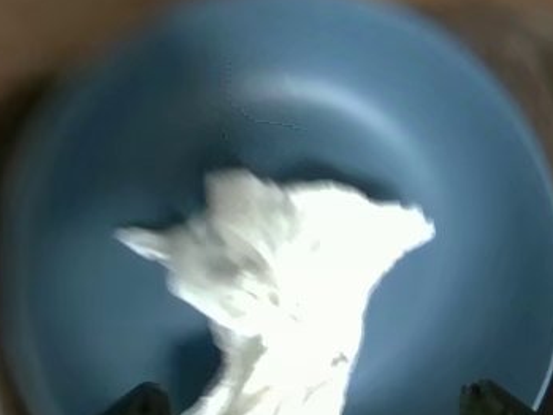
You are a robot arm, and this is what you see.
Input: How much distance separates the camera from the surface at 214,2? Answer in centimetres. No need to be exact.
Output: 19 cm
Input: Estimate the distance between the camera and the surface at 287,382. Answer in centimetres. No need to be exact.
Output: 19 cm
Input: How far apart, point to point, are the surface at 86,141 and the surface at 214,2? Answer in centimetres. No need to be exact.
Output: 7 cm
Input: What's the depth to the surface at 409,325? Answer in centimetres. No need to be exact.
Output: 22 cm
Input: What is the Euclidean distance between the surface at 501,317 and the surface at 409,325? Answer in centimetres. No need to be exact.
Output: 4 cm
Input: Quick one: depth of the surface at 501,317? Answer in centimetres. No need to be exact.
Output: 20 cm
